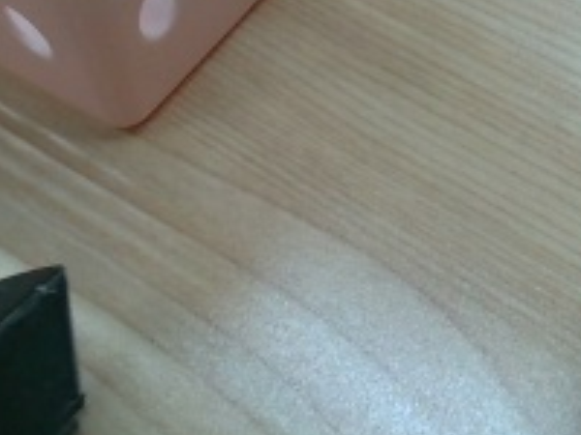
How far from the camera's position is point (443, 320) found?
10.2 centimetres

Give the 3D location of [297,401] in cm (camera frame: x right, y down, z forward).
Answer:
(0.1, 2.9, 9.7)

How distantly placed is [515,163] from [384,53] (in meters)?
0.035

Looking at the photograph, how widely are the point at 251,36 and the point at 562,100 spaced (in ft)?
0.207

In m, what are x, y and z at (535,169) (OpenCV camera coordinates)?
(0.045, -0.009, 0.115)

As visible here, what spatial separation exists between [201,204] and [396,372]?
45 millimetres

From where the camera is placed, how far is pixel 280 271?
10.7 centimetres

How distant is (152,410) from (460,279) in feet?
0.179

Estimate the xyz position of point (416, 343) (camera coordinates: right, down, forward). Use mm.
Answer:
(21, 20, 101)

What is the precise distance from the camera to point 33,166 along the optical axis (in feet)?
0.392

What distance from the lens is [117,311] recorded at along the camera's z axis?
10.5 cm

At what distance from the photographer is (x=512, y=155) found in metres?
0.117

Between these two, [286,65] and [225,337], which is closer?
[225,337]

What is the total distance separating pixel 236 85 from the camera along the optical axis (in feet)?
0.415

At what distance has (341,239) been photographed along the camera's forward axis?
0.110 metres

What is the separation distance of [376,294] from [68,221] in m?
0.056

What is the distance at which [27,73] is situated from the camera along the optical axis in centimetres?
12.4

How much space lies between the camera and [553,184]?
0.373ft

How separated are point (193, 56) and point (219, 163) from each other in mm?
22

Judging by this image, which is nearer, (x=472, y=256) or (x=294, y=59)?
(x=472, y=256)
